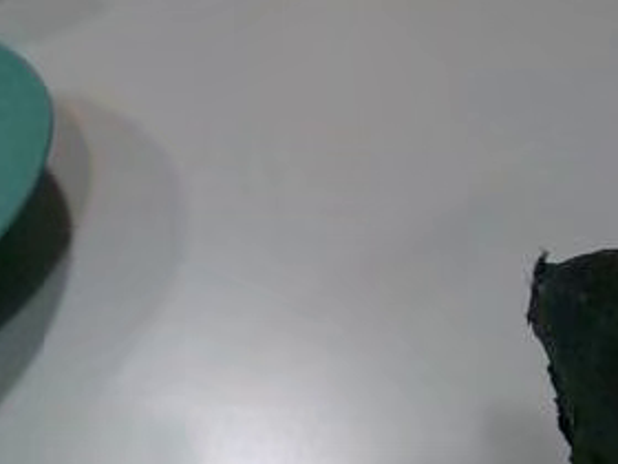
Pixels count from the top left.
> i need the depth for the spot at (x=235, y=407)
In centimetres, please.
22.0 centimetres
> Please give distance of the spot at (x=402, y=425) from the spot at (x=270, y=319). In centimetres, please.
4.8 centimetres
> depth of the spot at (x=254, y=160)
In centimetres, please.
30.1 centimetres
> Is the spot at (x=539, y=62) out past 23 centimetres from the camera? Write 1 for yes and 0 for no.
1
